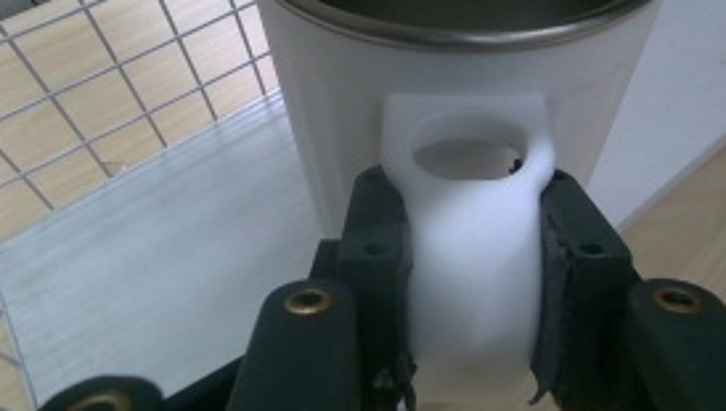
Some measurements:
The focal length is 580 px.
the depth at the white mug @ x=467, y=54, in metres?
approximately 0.087 m
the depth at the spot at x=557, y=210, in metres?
approximately 0.083 m
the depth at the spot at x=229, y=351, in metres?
approximately 0.195 m
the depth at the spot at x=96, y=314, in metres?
approximately 0.211 m
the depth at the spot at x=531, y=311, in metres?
approximately 0.081 m
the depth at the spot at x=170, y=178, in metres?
approximately 0.244 m
